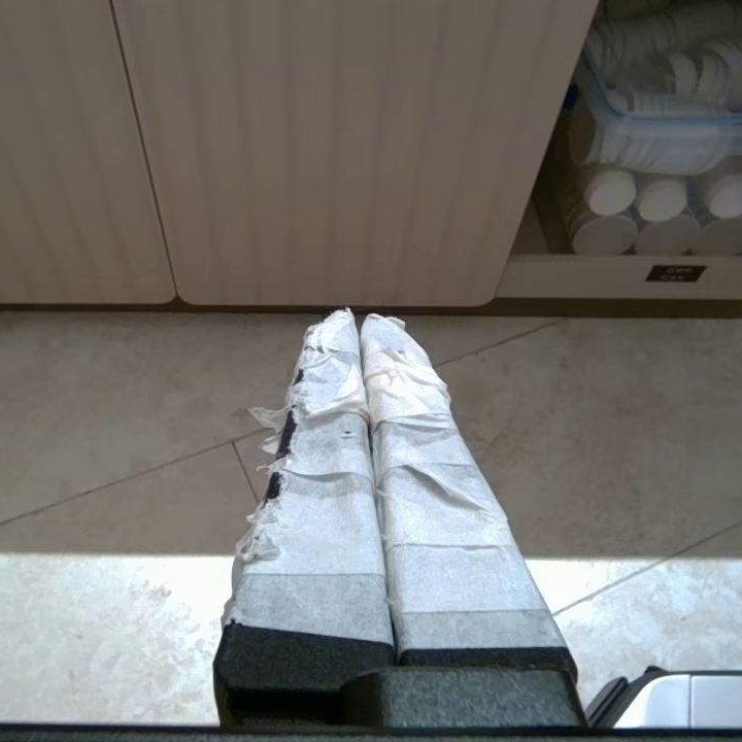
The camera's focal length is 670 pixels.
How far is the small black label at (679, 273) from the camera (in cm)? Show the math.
True span ≈ 7.2 cm
Edge pixels: (648, 273), (702, 273)
Apparent span = 702 − 648 = 54 px
Distance = focal length × true span / apparent span = 670 × 7.2 / 54 = 89.3 cm
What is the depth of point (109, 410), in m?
0.89
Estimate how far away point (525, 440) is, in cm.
86.4
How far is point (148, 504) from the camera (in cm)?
81.5
